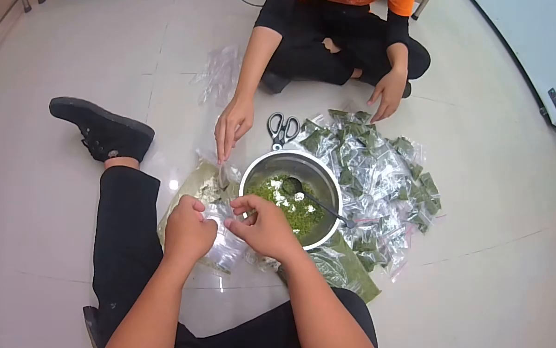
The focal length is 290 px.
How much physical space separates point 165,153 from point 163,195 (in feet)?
0.36

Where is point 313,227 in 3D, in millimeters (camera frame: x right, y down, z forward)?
(86, 126, 676)

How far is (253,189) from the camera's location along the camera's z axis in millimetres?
664

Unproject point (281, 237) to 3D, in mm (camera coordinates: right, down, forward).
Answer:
(6, 99, 439)

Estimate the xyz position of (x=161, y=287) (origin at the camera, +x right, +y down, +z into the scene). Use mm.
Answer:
(-165, 163, 365)

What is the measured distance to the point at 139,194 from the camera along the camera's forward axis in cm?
57.5

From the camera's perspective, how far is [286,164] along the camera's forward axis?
0.70 meters

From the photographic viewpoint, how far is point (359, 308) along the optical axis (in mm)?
491

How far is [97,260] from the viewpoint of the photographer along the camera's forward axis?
45.7cm

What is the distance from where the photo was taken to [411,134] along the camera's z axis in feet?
2.89

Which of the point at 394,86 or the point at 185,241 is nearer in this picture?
the point at 185,241

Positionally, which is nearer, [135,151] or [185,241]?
[185,241]

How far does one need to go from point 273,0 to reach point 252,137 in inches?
14.06

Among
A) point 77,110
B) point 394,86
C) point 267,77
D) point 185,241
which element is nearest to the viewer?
point 185,241

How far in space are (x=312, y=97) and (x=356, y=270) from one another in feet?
1.68

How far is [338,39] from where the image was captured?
31.05 inches

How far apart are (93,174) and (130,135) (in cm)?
12.9

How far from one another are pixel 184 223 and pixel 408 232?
0.58 meters

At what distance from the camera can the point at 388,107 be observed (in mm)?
693

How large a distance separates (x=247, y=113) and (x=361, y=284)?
1.485 ft

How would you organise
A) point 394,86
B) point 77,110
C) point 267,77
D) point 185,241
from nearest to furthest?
point 185,241 → point 77,110 → point 394,86 → point 267,77

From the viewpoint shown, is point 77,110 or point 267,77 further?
point 267,77

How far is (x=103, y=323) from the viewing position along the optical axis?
37.7 cm
